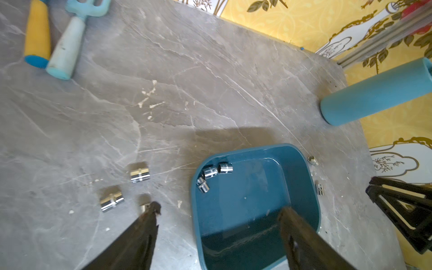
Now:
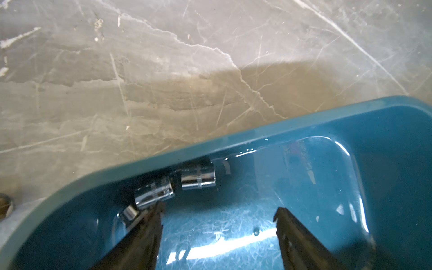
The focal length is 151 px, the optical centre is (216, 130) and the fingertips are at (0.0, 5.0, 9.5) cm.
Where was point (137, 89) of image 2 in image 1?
[199, 130]
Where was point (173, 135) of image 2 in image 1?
[213, 151]
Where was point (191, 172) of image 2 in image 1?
[224, 165]
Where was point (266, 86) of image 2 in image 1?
[248, 135]
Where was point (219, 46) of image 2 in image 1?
[231, 117]
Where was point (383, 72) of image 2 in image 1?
[291, 135]
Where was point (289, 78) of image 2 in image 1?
[256, 133]
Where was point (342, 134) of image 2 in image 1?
[277, 157]
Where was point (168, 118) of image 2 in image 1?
[211, 144]
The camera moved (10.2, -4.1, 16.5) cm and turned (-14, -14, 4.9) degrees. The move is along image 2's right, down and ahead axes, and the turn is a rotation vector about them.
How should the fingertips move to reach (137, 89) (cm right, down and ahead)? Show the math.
Match in image 1: (199, 130)
Lens distortion: small
Corrected for the turn = (199, 130) rotated by (14, 14, -4.9) degrees = (235, 92)
Shift in x = 235 − 137 = 98 px
Pixels from centre = 235 − 216 = 19 px
Depth = (focal length × move right − pixels from centre × move ahead) ÷ shift = (151 × 10.2 − 19 × 16.5) ÷ 98 = (1540.2 − 313.5) ÷ 98 = 1226.7 ÷ 98 = 12.5 cm
Right of the camera ≈ -6.6 cm
Down from the camera ≈ -3.3 cm
Offset = (right, down, depth) − fingertips = (-6.6, -3.3, 12.5) − (0.0, 5.0, 9.5) = (-6.6, -8.3, 3.0) cm
Between the fingers? no
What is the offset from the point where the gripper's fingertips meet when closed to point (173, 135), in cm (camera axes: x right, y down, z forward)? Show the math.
Match in image 1: (213, 151)
Lens distortion: small
Corrected for the turn = (213, 151) rotated by (14, 14, -4.9) degrees = (251, 112)
Shift in x = 251 − 173 = 78 px
Pixels from centre = 251 − 216 = 35 px
Depth = (focal length × move right − pixels from centre × move ahead) ÷ shift = (151 × 10.2 − 35 × 16.5) ÷ 78 = (1540.2 − 577.5) ÷ 78 = 962.7 ÷ 78 = 12.3 cm
Right of the camera = (x − centre x) × depth ÷ focal length = (173 − 216) × 12.3 ÷ 151 = -3.5 cm
Down from the camera = (y − centre y) × depth ÷ focal length = (135 − 130) × 12.3 ÷ 151 = 0.4 cm
Offset = (right, down, depth) − fingertips = (-3.5, 0.4, 12.3) − (0.0, 5.0, 9.5) = (-3.5, -4.6, 2.8) cm
Between the fingers? no
